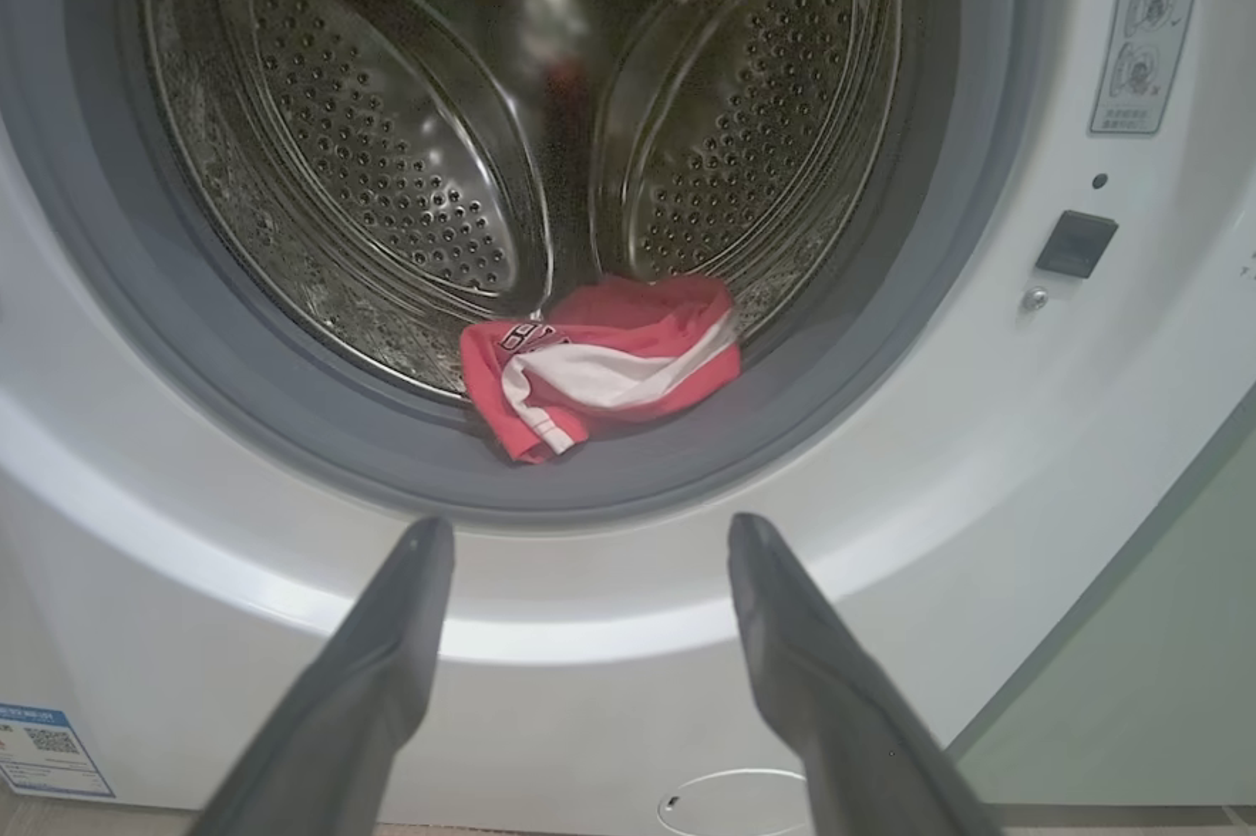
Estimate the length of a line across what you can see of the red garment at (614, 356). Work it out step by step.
Actual size ≈ 14.2 cm
Edge pixels: (475, 404), (734, 316)
Size in pixels = √((734 − 475)² + (404 − 316)²) = 274 px
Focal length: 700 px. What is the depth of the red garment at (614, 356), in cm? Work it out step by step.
Depth = focal length × actual size / size in pixels = 700 × 14.2 / 274 = 36.3 cm
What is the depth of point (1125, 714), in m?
0.471
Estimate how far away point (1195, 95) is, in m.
0.228
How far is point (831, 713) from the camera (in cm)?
7.1
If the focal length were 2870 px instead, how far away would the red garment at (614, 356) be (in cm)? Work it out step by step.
Depth = focal length × actual size / size in pixels = 2870 × 14.2 / 274 = 148.7 cm
